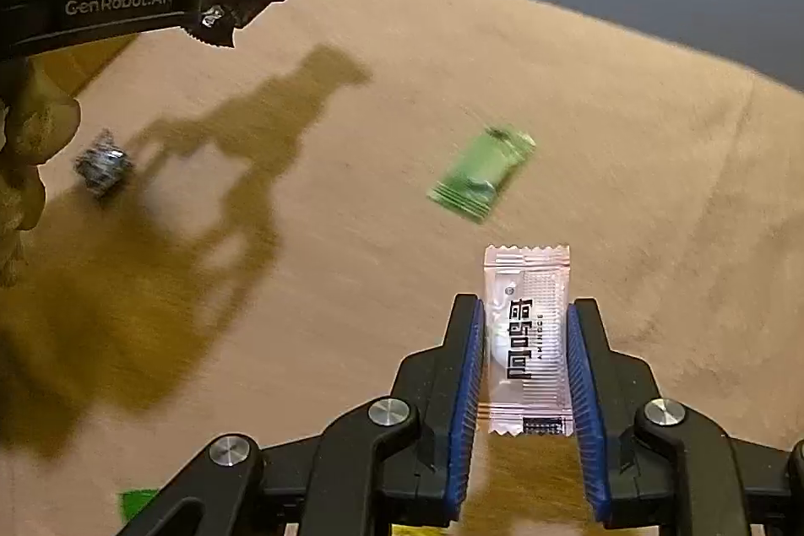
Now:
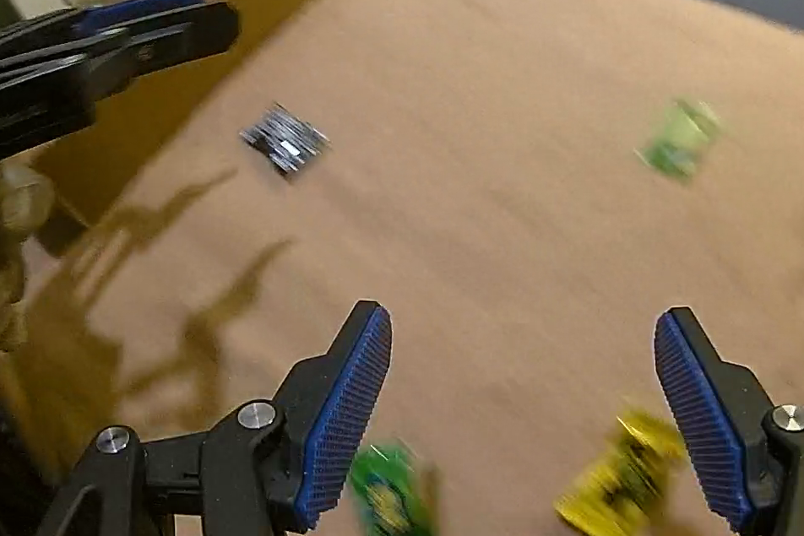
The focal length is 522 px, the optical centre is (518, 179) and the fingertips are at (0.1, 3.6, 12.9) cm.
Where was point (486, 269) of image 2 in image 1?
[251, 307]
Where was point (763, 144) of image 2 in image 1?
[579, 173]
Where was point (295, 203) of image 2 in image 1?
[103, 229]
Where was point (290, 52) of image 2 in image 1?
[130, 71]
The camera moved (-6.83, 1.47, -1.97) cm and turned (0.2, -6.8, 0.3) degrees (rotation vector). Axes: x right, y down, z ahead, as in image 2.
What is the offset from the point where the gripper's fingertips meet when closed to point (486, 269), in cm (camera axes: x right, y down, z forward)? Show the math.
In image 1: (251, 307)
Lens distortion: too large to triangulate
Estimated depth ≈ 20.6 cm
Right of the camera = (x - centre x) × depth / focal length = (486 - 518) × 20.6 / 522 = -1.3 cm
Down from the camera = (y - centre y) × depth / focal length = (269 - 179) × 20.6 / 522 = 3.6 cm
Offset = (right, down, depth) - fingertips = (-1.3, 3.6, 20.6) - (0.1, 3.6, 12.9) = (-1.4, 0.0, 7.7) cm
Between the fingers? no
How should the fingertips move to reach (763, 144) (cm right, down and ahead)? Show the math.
In image 1: (579, 173)
Lens distortion: too large to triangulate
Estimated depth ≈ 23.5 cm
Right of the camera ≈ 12.0 cm
Down from the camera ≈ -1.7 cm
Offset = (right, down, depth) - fingertips = (12.0, -1.7, 23.5) - (0.1, 3.6, 12.9) = (11.9, -5.3, 10.6) cm
Between the fingers? no
